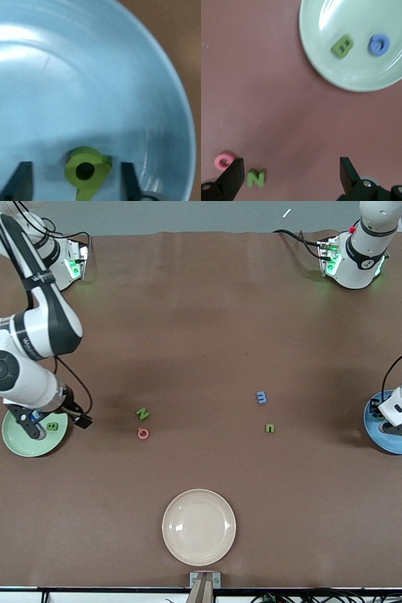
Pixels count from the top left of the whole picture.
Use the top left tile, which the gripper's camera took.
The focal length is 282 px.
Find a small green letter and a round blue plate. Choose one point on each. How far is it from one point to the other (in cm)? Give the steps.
Small green letter: at (87, 173), depth ≈ 16.4 cm
Round blue plate: at (4, 49), depth ≈ 15.5 cm
Difference across the image ≈ 8.5 cm
Depth difference = 16.4 − 15.5 = 0.9 cm
Distance = √(difference across the image² + depth difference²) = √(8.5² + 0.9²) = 8.5 cm
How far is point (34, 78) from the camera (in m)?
0.158
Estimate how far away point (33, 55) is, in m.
0.155
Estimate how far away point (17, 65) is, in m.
0.157
